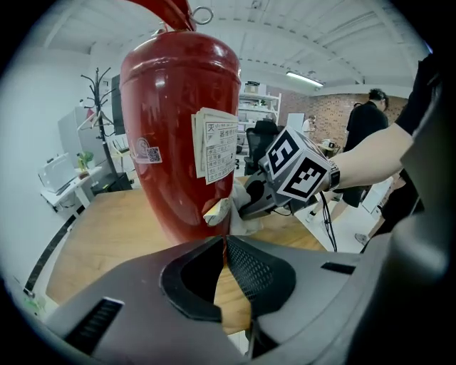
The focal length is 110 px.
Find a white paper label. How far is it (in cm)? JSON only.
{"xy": [217, 146], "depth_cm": 8.9}
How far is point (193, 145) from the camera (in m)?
0.077
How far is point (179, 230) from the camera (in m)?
0.123
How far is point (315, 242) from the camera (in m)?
0.267
